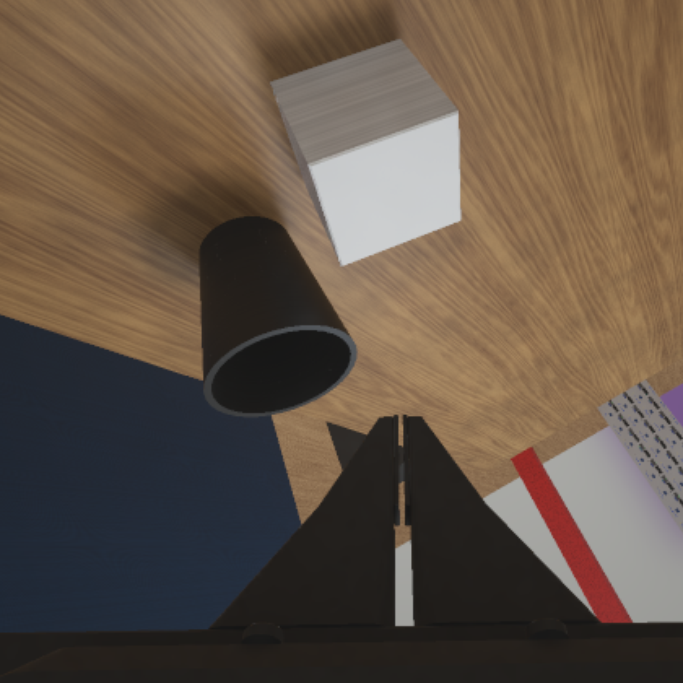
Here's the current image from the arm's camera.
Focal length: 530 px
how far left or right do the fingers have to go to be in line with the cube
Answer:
Left by 8 millimeters
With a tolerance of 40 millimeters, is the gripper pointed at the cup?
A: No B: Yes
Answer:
A
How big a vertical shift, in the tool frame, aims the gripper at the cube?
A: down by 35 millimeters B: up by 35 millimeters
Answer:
B
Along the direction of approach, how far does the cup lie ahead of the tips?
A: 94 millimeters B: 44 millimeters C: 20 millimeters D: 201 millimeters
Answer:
A
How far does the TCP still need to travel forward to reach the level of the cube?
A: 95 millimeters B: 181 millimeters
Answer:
A
